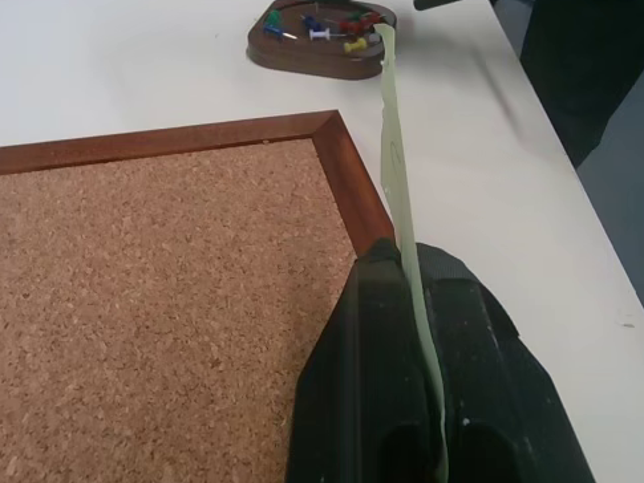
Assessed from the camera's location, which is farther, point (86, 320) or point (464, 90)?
point (464, 90)

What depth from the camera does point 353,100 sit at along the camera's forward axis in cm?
29.1

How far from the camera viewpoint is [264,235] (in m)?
0.207

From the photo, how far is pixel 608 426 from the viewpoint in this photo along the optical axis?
160mm

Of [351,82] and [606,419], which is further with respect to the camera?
[351,82]

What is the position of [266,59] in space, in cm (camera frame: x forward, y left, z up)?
(31.6, 3.4, 11.2)

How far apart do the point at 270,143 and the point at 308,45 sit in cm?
9.2

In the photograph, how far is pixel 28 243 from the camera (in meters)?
0.204

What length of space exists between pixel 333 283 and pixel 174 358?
0.195 ft

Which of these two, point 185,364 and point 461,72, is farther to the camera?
point 461,72

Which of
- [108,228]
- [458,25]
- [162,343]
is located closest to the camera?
[162,343]

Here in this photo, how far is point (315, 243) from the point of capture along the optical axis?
205mm

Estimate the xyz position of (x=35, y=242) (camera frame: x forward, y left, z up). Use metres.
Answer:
(0.204, 0.108, 0.000)

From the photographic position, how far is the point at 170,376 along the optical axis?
165mm

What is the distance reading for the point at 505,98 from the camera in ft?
0.969

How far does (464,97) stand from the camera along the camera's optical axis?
0.968 ft

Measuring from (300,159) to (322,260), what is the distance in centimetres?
6.4

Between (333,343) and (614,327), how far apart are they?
158 mm

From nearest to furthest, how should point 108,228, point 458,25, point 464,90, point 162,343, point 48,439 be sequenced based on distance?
point 48,439
point 162,343
point 108,228
point 464,90
point 458,25

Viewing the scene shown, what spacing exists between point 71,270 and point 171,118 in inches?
4.32

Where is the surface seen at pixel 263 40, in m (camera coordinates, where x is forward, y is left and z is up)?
(0.315, 0.035, 0.124)

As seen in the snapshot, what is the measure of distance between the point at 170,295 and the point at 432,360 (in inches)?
5.48

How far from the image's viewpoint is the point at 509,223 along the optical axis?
22.3 cm
